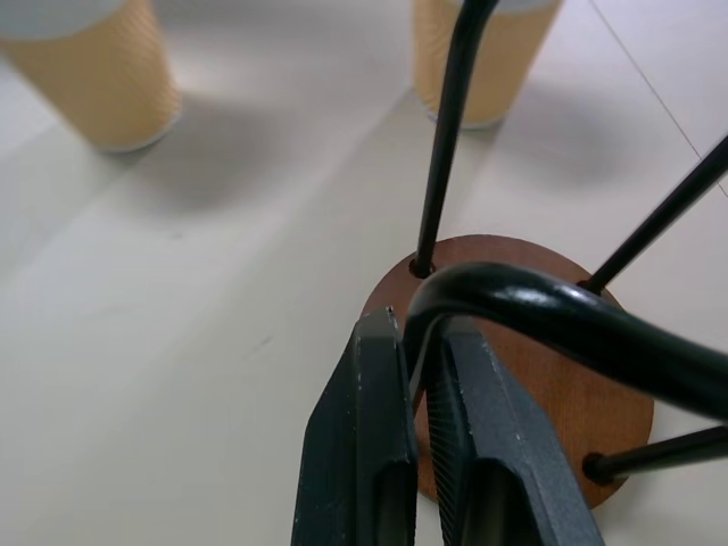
What distance is the spot at pixel 290,183 from the camera at, in cm? Answer in JSON.
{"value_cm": 21.9}
dist the spot at pixel 290,183 to the spot at pixel 314,217, in cm? Answer in JSON.
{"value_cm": 2.3}
Which one is more distant from the lens: the spot at pixel 364,320 or the spot at pixel 164,98? Answer in JSON.
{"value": "spot at pixel 164,98"}
